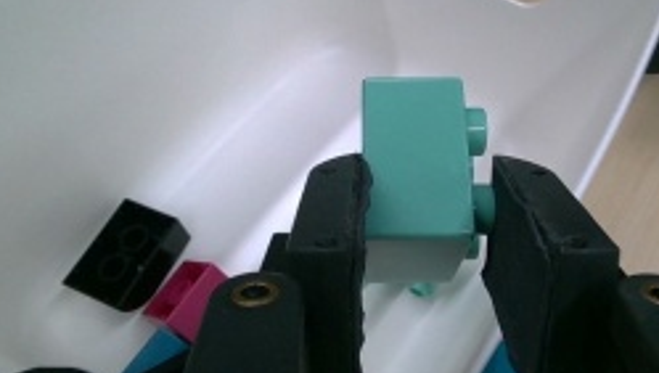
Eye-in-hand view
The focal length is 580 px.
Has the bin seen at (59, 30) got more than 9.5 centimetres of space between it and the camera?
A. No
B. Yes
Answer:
B.
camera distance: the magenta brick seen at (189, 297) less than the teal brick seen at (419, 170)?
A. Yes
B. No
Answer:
B.
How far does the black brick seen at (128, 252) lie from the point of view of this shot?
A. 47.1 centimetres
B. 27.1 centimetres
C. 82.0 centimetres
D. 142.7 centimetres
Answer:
B.
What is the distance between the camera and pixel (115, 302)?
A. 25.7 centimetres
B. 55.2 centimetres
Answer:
A.
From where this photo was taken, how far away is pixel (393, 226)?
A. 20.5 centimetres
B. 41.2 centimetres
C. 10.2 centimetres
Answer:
C.
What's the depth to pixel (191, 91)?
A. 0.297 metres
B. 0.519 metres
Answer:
A.
